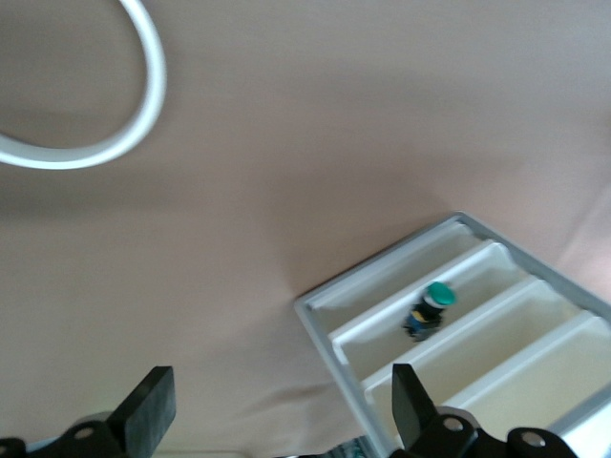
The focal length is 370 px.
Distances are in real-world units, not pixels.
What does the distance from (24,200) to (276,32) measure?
26.1cm

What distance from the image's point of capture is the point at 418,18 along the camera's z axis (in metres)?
0.367

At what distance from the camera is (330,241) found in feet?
1.588

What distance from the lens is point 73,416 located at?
0.466 meters

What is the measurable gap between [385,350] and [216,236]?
255 mm

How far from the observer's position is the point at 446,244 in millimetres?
543

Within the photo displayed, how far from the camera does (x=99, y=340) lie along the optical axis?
1.383 feet

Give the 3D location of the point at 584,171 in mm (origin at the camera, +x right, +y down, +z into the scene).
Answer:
(480, -108, 636)

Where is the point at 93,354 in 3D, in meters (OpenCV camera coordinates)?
(-0.252, 0.142, 0.429)

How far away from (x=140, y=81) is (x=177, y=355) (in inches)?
13.39

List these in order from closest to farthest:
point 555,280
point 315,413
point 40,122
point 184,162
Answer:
1. point 40,122
2. point 184,162
3. point 555,280
4. point 315,413

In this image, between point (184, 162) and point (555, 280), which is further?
point (555, 280)

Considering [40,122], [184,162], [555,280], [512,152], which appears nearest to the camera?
[40,122]

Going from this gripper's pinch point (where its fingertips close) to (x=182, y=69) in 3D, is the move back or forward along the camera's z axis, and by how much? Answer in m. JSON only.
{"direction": "forward", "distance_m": 0.143}

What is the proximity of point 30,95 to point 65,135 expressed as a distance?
0.035m

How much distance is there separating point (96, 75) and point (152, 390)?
26.2cm

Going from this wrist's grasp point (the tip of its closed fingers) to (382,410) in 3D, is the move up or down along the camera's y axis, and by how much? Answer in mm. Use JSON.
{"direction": "down", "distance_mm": 126}

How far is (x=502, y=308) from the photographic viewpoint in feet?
1.413

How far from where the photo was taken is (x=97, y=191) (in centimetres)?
33.3

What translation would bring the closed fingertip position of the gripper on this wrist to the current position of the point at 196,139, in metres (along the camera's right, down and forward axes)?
(-0.094, -0.150, 0.180)

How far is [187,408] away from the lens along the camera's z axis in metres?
0.551

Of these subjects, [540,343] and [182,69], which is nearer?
[182,69]

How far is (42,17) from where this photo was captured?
25.7 cm

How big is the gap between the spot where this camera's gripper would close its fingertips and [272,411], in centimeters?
55.0

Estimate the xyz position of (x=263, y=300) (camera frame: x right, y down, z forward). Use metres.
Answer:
(-0.059, 0.089, 0.493)

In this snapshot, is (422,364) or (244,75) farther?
(422,364)

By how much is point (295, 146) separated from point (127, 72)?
167mm
